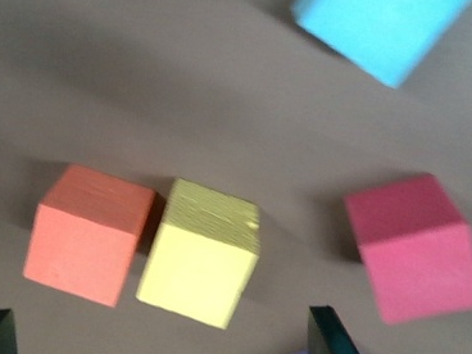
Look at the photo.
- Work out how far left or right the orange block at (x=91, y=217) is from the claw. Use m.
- left by 0.052 metres
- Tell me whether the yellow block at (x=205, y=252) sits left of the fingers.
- no
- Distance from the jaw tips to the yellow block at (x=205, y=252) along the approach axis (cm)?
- 12.7 centimetres
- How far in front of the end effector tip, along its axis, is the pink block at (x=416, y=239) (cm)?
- 11.0 centimetres
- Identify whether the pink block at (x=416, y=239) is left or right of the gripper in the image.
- right
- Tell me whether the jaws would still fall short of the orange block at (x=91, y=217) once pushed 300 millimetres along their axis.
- no
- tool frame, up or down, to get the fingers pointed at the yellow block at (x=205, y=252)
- down
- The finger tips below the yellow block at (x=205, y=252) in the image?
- yes
